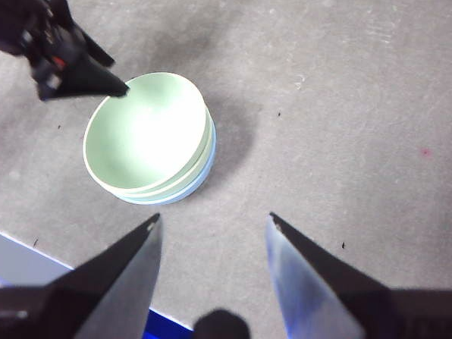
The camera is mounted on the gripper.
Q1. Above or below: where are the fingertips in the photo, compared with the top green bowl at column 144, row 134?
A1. In the photo, the fingertips are below the top green bowl at column 144, row 134.

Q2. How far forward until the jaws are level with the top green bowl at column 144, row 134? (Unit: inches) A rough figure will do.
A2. About 10 in, forward only.

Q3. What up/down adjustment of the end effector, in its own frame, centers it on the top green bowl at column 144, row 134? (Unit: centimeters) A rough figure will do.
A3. Move the gripper 5 cm down.

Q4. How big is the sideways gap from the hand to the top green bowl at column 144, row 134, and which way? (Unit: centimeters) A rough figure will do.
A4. 8 cm left, more or less.

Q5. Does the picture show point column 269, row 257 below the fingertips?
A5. Yes.

